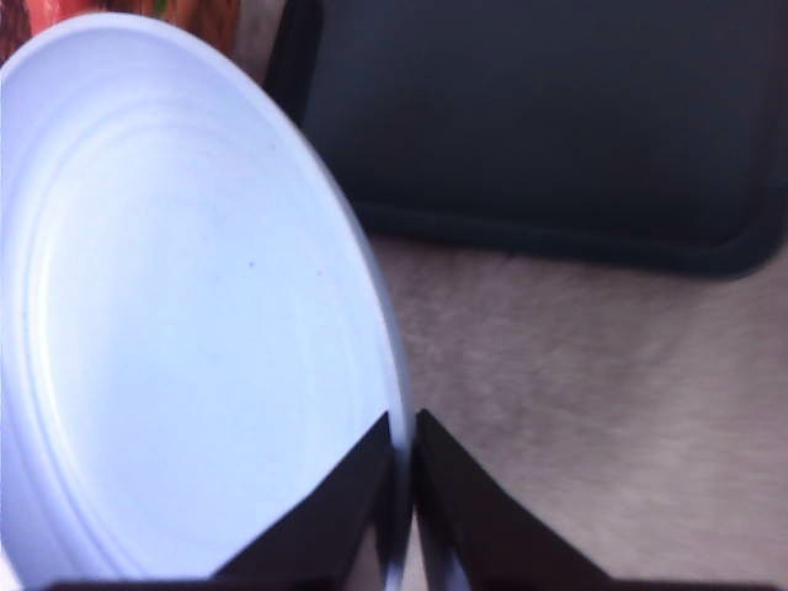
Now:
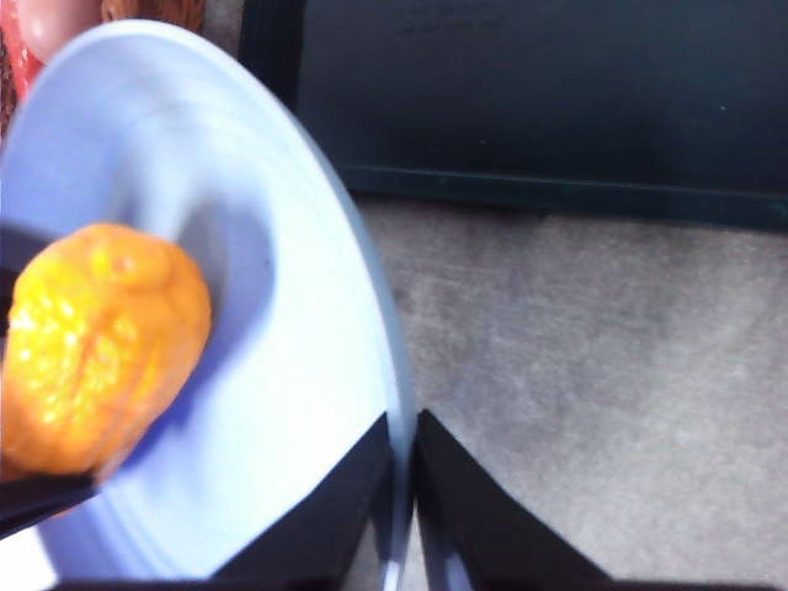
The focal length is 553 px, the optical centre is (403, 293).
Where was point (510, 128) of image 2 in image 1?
[489, 184]
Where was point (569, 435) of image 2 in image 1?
[526, 434]
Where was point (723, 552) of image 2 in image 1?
[648, 528]
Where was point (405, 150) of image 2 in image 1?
[399, 195]
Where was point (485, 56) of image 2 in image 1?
[472, 127]
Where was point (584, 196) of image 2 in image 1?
[546, 240]
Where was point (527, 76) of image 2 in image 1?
[505, 146]
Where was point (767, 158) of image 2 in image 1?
[683, 220]
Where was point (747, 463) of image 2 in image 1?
[667, 454]
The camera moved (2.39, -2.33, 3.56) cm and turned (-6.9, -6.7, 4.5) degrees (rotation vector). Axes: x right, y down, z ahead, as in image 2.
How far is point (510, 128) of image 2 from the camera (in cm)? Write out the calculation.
Same point in image 1: (489, 184)
Lens distortion: small
With the camera's turn undone = (489, 184) rotated by (6.9, 6.7, -4.5) degrees = (549, 100)
Disparity in x = 549 - 510 = 39 px
Pixels from centre = 549 - 403 = 146 px
Depth = (focal length * move right - pixels from centre * move ahead) / disparity = (553 * 2.39 - 146 * 3.56) / 39 = (1321.67 - 519.76) / 39 = 801.91 / 39 = 20.6 cm
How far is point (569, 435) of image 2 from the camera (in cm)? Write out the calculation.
Same point in image 1: (526, 434)
Lens distortion: small
With the camera's turn undone = (526, 434) rotated by (6.9, 6.7, -4.5) degrees = (601, 356)
Disparity in y = 356 - 435 = -79 px
Pixels from centre = 356 - 293 = 63 px
Depth = (focal length * move down - pixels from centre * move ahead) / disparity = (553 * (-2.33) - 63 * 3.56) / (-79) = (-1288.49 - 224.28) / (-79) = -1512.77 / (-79) = 19.1 cm
